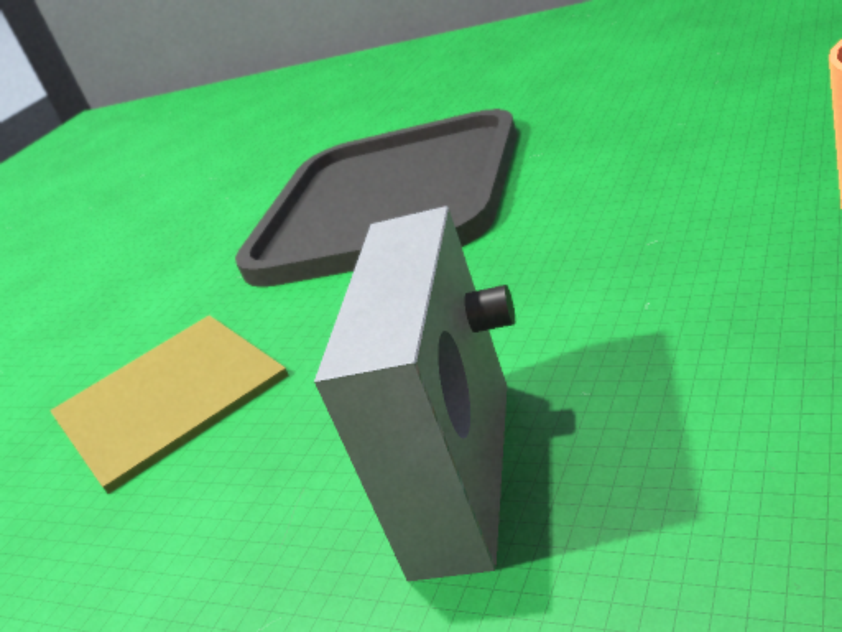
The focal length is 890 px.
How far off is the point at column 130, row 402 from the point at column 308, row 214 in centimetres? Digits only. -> 16.4
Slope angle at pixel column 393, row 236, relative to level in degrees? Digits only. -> 0
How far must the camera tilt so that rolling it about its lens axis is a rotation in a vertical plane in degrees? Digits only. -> 29
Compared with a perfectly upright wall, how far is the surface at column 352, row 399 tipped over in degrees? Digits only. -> 0
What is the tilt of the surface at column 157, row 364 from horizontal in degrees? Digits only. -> 0
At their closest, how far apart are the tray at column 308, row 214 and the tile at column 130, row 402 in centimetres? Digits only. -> 3.1
